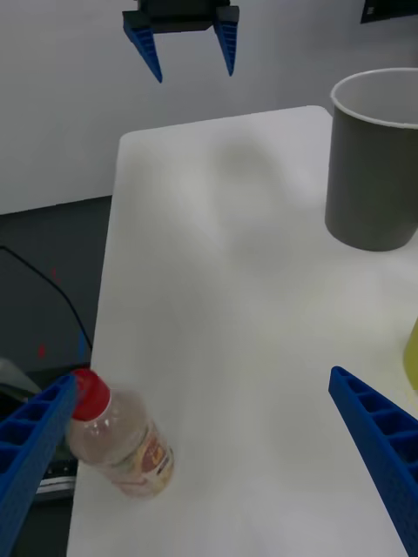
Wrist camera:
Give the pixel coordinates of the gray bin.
(373, 166)
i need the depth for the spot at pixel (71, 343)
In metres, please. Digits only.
1.42
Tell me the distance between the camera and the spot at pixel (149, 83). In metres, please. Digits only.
1.67
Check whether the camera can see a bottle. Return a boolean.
true
